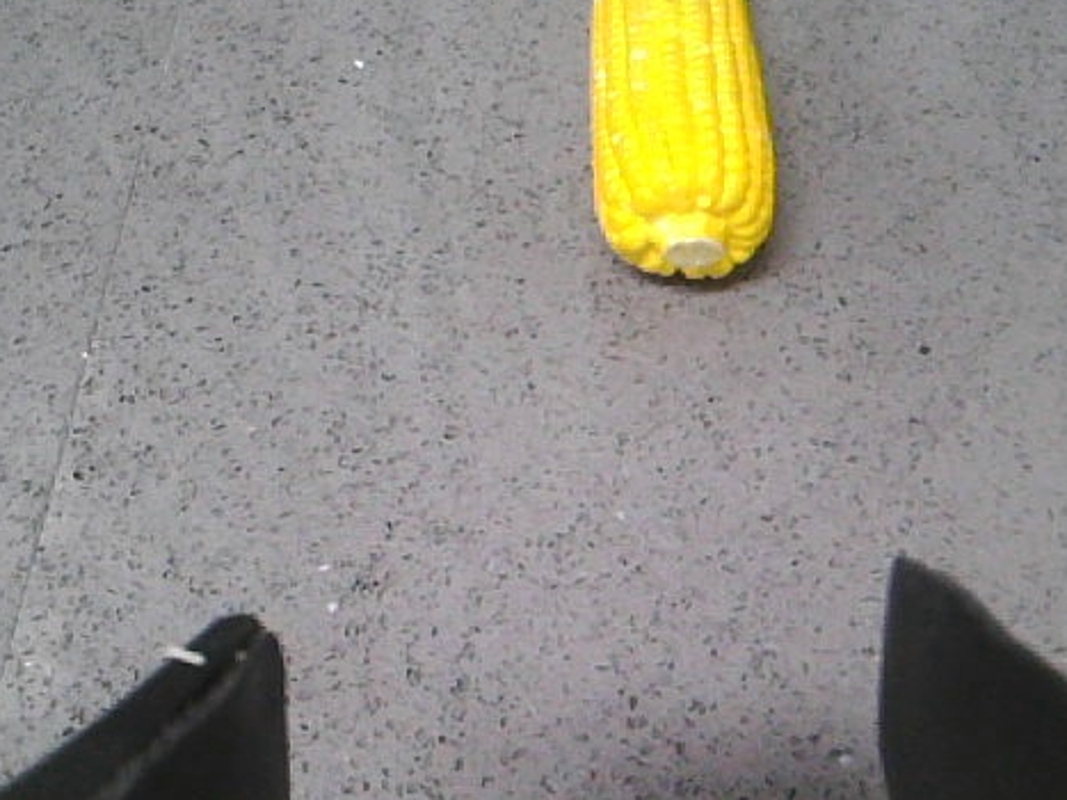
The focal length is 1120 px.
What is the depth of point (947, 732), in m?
0.100
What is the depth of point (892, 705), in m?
0.115
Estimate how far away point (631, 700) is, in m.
0.271
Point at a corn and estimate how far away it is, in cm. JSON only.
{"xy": [679, 110], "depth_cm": 31.0}
